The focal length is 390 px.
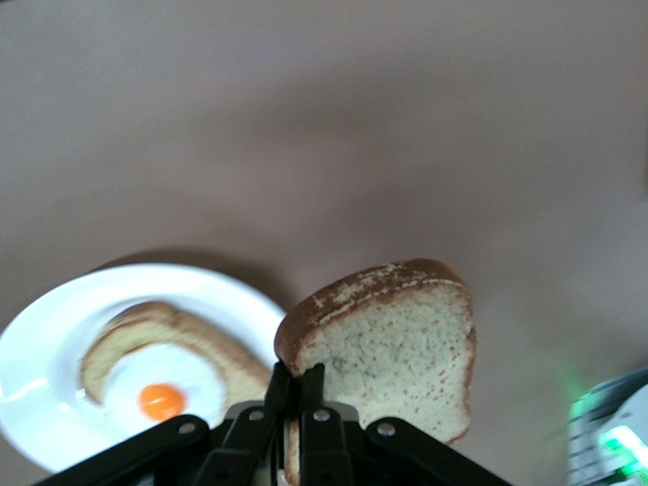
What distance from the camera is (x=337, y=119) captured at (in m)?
0.270

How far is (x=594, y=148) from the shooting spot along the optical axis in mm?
320

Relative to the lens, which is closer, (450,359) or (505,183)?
(450,359)

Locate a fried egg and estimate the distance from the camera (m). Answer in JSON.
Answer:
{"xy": [162, 389], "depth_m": 0.297}

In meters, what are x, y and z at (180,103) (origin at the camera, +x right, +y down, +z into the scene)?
(-0.092, -0.089, 0.247)

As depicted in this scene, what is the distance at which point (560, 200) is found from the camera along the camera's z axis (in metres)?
0.336

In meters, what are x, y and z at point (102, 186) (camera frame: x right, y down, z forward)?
(-0.149, -0.038, 0.259)

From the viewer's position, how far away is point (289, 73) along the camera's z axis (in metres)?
0.252

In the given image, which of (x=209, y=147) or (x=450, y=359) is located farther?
(x=209, y=147)

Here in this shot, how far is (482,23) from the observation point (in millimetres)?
262

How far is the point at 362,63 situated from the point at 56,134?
19.9 cm

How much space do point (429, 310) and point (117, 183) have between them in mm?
217

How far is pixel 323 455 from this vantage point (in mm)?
93

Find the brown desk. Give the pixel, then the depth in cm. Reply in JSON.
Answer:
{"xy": [324, 120], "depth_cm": 26.9}

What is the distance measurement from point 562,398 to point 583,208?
0.809ft

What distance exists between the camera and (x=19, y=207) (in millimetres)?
253

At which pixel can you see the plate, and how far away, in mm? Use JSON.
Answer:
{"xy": [47, 333], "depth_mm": 269}

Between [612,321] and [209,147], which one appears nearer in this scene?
[209,147]

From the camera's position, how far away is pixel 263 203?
0.285 m

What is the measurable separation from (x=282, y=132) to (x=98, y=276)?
155 mm
